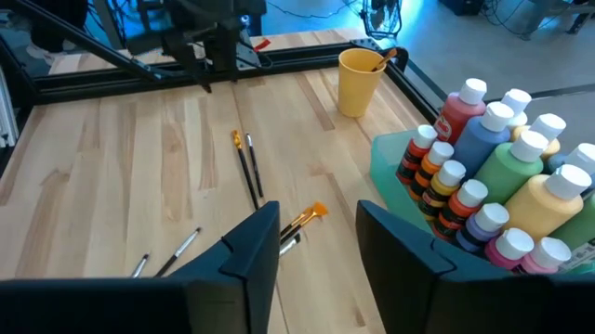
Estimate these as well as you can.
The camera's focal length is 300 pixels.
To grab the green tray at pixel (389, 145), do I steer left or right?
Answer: right
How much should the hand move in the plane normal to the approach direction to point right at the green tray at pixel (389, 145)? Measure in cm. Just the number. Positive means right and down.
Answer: 13.0, 7.7
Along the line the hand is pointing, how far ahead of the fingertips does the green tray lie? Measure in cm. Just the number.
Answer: 34.1
